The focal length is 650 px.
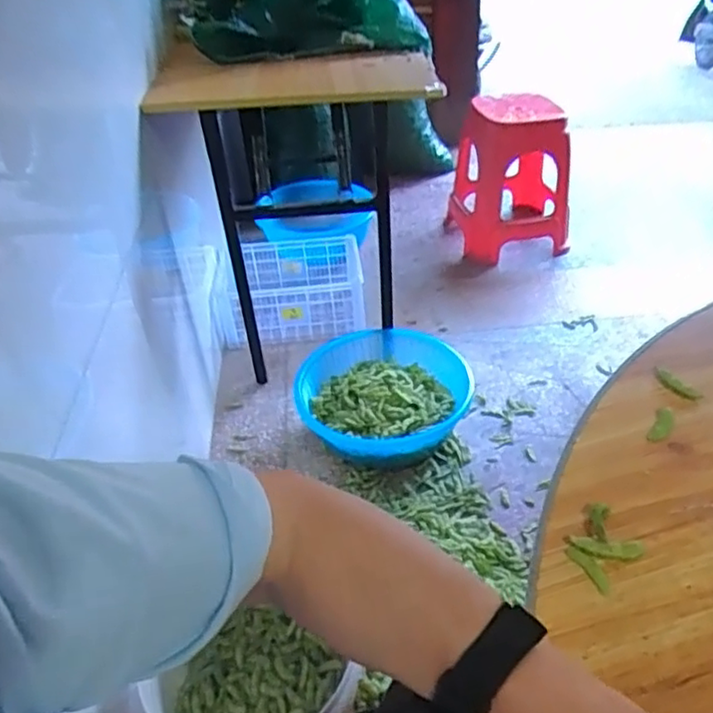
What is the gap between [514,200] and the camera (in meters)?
2.408

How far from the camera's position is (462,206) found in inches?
96.94

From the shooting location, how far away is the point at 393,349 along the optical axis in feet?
5.571

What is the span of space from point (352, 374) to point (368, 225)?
2.776ft

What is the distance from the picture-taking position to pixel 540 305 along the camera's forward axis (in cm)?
201.8

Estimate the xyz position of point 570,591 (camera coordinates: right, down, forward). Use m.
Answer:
(0.147, 0.162, 0.428)

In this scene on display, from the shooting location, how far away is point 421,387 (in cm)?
160.0

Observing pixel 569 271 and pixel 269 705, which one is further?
pixel 569 271

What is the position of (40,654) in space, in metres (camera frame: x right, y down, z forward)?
(-0.107, 0.101, 0.224)

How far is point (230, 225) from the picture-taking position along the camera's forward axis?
1.628 metres

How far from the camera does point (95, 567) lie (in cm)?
24.1

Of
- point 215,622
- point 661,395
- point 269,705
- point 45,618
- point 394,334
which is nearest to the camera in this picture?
point 45,618

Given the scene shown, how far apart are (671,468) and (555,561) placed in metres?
0.139

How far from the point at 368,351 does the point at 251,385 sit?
38.1 cm

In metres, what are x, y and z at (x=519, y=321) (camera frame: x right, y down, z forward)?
(0.501, -0.107, 1.964)

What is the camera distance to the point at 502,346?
1.901 meters

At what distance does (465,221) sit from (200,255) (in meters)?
0.961

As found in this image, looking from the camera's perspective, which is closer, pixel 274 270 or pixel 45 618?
pixel 45 618

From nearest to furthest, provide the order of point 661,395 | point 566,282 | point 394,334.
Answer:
1. point 661,395
2. point 394,334
3. point 566,282

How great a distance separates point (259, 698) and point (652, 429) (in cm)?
69.9

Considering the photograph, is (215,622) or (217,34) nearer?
(215,622)

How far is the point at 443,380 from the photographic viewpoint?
1.633m

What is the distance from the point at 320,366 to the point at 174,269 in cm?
75.6
